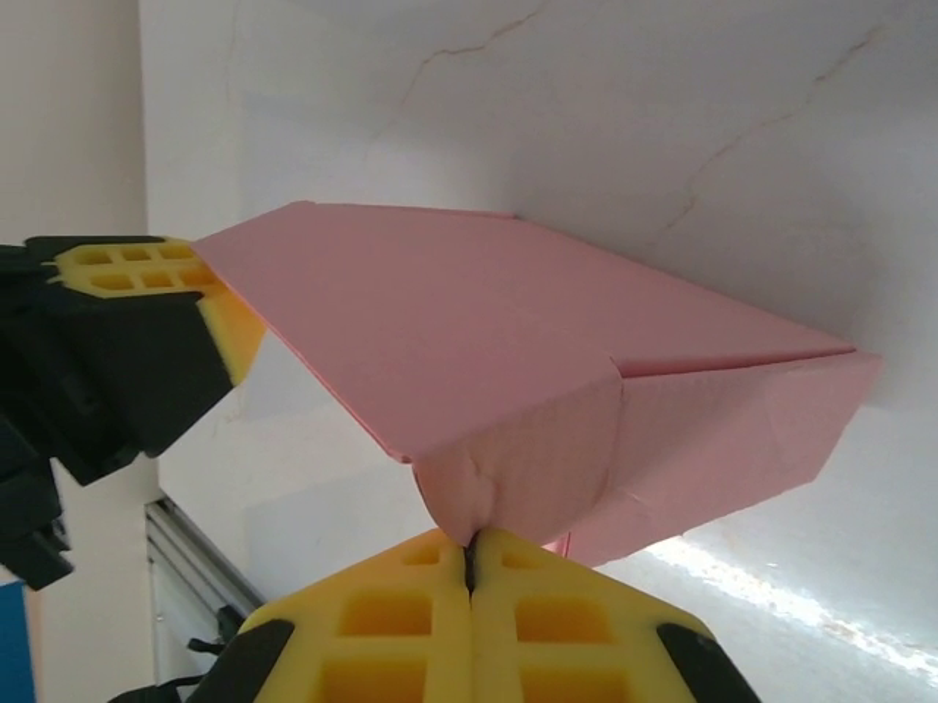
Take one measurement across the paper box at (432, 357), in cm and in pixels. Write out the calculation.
Physical size ≈ 16.3 cm
Opposite edges: (222, 277), (781, 490)
Apparent size = √((781 - 222)² + (490 - 277)²) = 598 px
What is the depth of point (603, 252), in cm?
21.6
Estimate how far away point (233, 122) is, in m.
0.43
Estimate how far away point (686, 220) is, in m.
0.20
